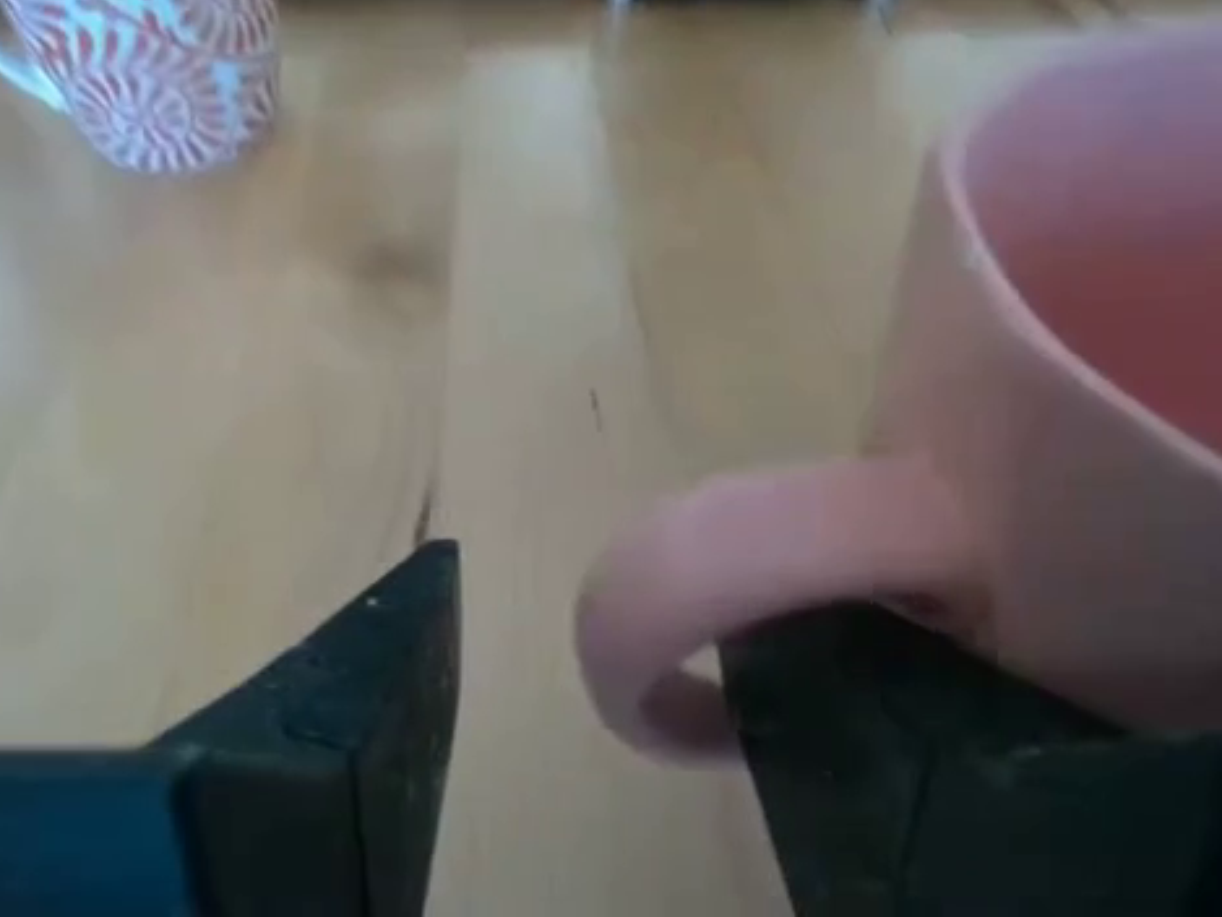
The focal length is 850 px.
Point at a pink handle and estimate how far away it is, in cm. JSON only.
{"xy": [772, 543], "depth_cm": 7.6}
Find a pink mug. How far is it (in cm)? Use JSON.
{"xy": [1079, 511], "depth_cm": 6.4}
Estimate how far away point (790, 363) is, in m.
0.200
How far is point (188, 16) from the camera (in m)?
0.230
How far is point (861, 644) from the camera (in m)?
0.076
